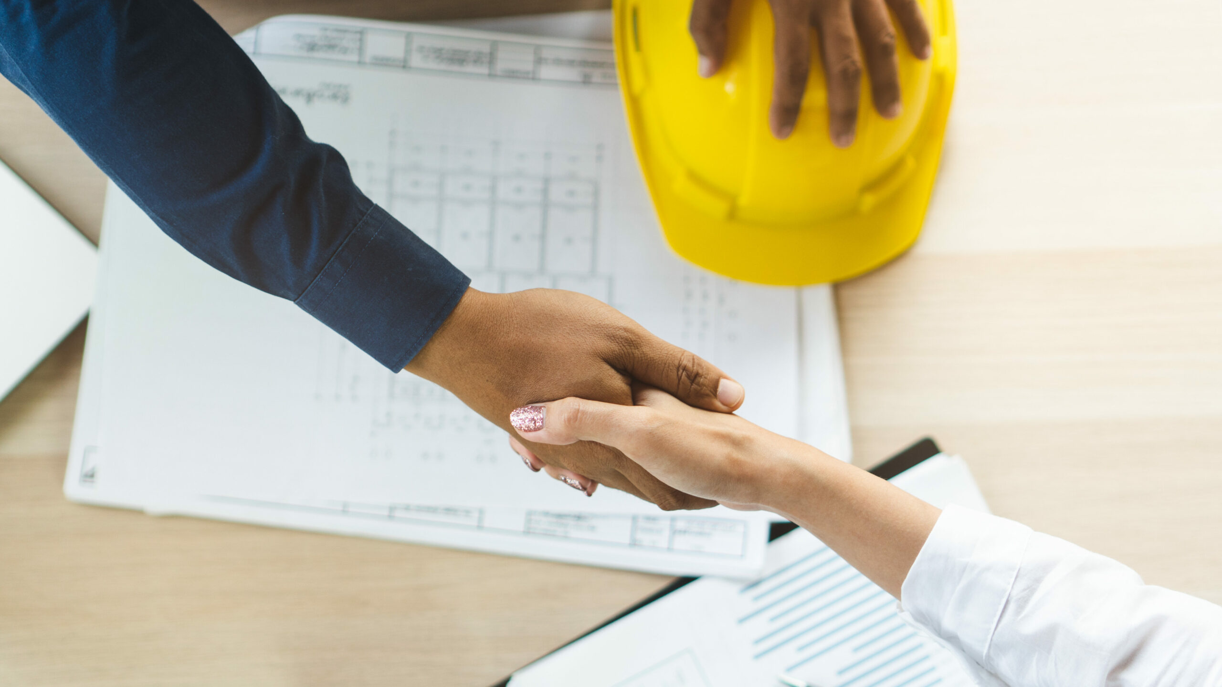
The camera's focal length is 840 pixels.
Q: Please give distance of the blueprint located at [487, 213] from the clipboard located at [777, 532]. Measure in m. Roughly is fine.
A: Roughly 0.26 m.
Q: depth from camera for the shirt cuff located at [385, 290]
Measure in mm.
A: Roughly 409 mm from the viewpoint.
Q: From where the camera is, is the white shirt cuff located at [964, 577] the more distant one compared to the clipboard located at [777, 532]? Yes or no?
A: No
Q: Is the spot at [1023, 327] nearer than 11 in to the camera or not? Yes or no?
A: No
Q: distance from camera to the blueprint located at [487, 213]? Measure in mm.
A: Looks like 516 mm.
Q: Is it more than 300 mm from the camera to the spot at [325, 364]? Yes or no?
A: Yes
